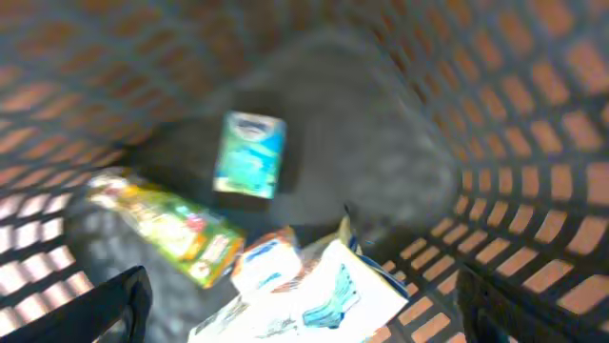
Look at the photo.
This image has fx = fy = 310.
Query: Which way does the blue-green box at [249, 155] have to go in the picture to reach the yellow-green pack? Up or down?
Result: down
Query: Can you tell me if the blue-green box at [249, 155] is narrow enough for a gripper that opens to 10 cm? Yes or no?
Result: yes
